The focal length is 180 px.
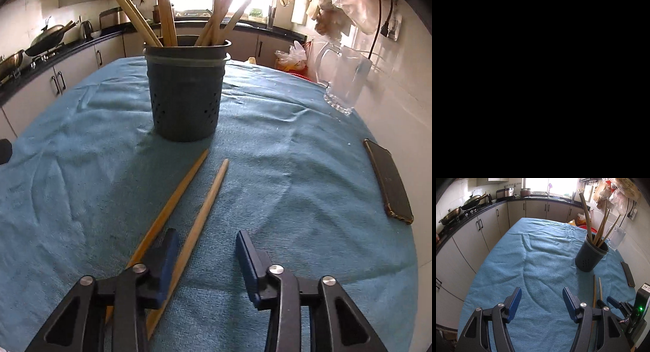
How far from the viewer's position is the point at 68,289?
82mm

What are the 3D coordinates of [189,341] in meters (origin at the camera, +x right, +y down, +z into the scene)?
(-0.015, 0.104, 0.078)

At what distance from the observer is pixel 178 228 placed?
0.130m

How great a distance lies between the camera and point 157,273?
71mm

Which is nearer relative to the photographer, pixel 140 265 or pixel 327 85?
pixel 140 265

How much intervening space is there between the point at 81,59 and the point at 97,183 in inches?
49.02

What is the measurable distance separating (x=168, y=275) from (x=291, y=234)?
10.2 centimetres

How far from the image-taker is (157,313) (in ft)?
0.285

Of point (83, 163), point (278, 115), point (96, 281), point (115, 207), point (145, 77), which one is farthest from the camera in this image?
point (145, 77)

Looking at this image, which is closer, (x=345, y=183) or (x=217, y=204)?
(x=217, y=204)

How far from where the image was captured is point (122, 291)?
0.056 metres

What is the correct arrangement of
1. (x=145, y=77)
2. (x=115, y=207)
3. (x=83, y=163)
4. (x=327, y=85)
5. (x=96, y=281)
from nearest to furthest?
(x=96, y=281) → (x=115, y=207) → (x=83, y=163) → (x=145, y=77) → (x=327, y=85)

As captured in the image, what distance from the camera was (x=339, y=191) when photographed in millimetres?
170

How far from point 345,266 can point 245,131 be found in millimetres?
183

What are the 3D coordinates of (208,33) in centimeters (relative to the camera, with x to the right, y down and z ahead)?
(-0.6, -15.1, 14.9)

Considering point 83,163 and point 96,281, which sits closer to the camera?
point 96,281

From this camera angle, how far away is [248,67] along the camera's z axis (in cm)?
39.2

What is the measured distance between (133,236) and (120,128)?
0.469 ft

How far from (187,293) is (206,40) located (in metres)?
0.226

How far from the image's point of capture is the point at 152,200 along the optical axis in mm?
143

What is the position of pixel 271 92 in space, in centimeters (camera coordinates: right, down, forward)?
(10.4, -15.6, 30.3)

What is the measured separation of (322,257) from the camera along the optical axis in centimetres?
12.3

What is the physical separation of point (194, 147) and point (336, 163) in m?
0.182
